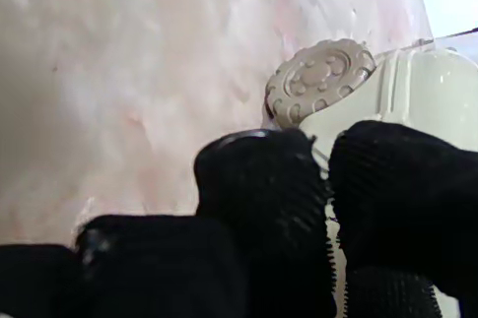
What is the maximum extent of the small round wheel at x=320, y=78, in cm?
6.1 cm
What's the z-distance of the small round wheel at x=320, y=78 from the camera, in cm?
26.4 cm
